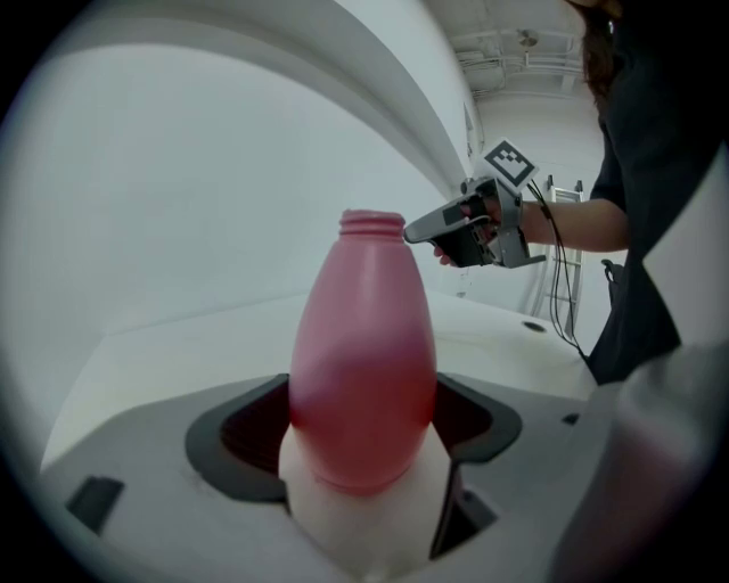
Q1. Work out how far pixel x=418, y=294 is from the camera's viewpoint. Tell me briefly.
A1. Its depth is about 8.3 cm.

Q2. Camera distance of pixel x=313, y=221? Tell me briefly.
A2. Somewhere near 41.3 cm.

Q3. What is the distance between the camera and pixel x=234, y=293? Tell me briefly.
A3. Approximately 30.9 cm.

Q4. What depth would a depth sensor at the camera report for the pink bottle at x=362, y=343? Tell me briefly.
A4. 7.1 cm from the camera.

Q5. Which one is more distant from the lens: pixel x=423, y=210 or pixel x=440, y=380? Tell me briefly.
A5. Farther: pixel x=423, y=210

